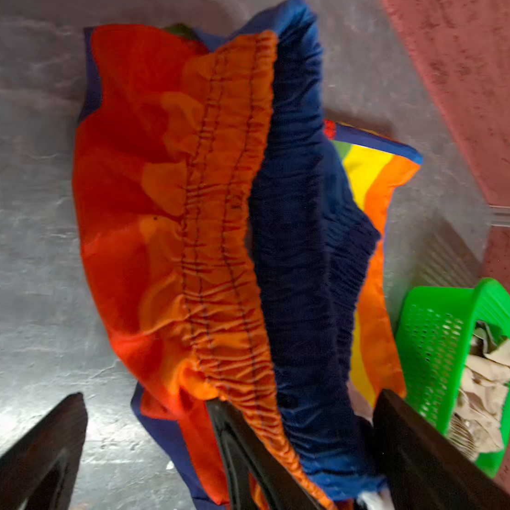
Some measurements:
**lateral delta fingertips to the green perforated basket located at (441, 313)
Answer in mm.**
right by 292 millimeters

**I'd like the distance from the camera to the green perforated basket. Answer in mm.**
419 millimeters

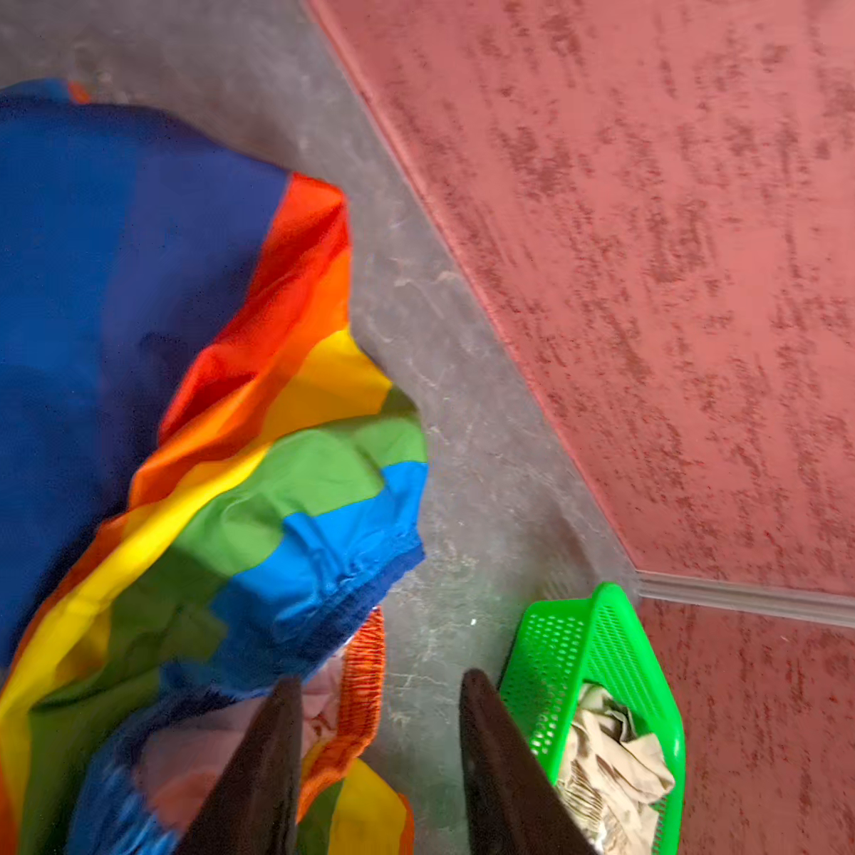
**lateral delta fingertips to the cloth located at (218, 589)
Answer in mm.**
left by 84 millimeters

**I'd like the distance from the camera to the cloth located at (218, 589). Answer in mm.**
254 millimeters

